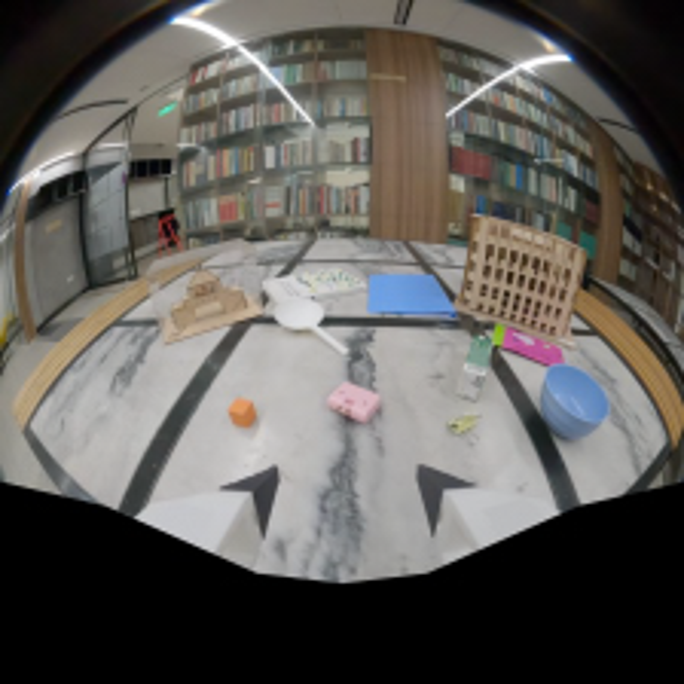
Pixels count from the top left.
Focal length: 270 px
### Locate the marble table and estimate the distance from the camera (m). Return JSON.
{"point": [306, 413], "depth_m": 0.385}

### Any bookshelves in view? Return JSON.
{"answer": true}

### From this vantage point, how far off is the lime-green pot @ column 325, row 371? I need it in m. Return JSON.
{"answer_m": null}

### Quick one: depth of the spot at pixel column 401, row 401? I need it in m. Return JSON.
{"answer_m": 0.404}

